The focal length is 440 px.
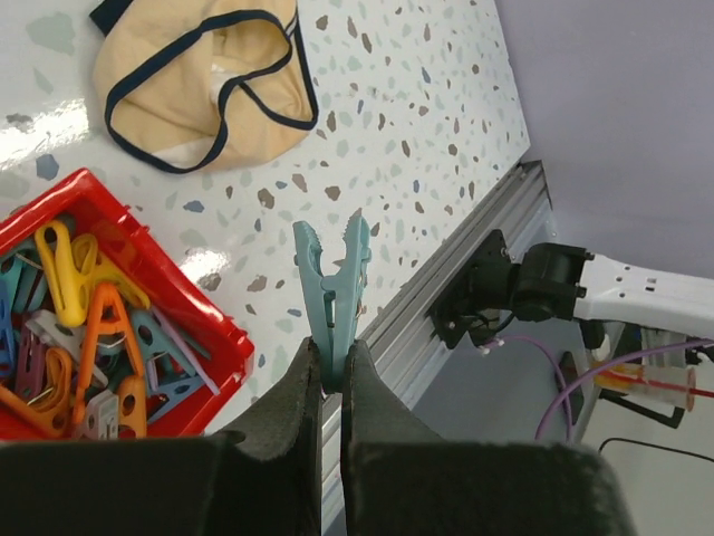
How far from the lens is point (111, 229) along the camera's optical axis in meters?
0.23

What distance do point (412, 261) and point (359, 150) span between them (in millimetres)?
146

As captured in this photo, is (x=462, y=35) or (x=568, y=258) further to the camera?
(x=462, y=35)

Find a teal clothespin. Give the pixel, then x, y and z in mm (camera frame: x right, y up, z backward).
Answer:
(331, 278), at (-10, -2, -137)

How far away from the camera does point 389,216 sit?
1.605ft

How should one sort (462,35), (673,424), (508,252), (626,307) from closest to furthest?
(626,307), (462,35), (508,252), (673,424)

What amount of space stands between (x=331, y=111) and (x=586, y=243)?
1.921 feet

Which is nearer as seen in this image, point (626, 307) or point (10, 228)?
point (10, 228)

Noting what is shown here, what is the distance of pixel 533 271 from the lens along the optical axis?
0.50 meters

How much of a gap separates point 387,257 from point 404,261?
0.03 meters

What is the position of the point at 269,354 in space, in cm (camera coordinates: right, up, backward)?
(-8.3, -7.2, -38.0)

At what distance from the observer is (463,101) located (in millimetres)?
590

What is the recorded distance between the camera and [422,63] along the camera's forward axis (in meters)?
0.53

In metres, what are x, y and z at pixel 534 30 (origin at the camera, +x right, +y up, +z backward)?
(0.256, 0.360, -0.644)

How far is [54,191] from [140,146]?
109 millimetres

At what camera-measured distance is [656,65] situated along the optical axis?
1.896 feet

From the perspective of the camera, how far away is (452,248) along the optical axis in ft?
1.90

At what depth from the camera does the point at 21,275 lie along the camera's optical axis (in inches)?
9.59
